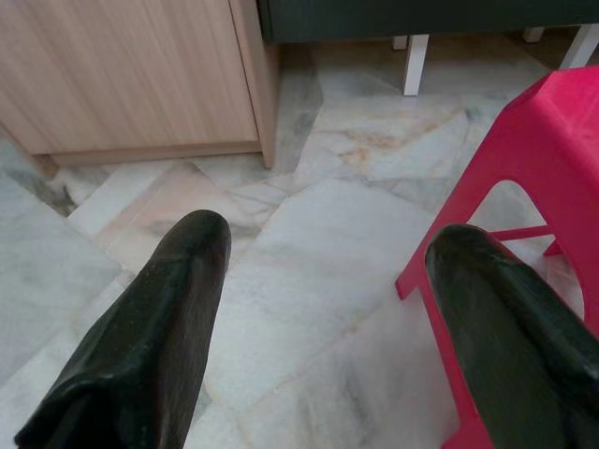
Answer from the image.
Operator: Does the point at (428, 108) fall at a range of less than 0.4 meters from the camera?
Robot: no
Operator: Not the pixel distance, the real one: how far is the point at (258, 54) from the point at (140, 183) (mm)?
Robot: Looks like 420 millimeters.
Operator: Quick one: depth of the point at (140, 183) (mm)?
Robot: Roughly 921 millimeters.
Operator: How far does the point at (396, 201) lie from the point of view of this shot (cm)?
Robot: Around 83.4 centimeters.
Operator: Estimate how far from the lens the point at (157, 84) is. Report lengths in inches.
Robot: Estimated at 28.6 inches.
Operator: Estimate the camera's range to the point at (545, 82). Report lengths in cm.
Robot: I'd say 33.5 centimeters.
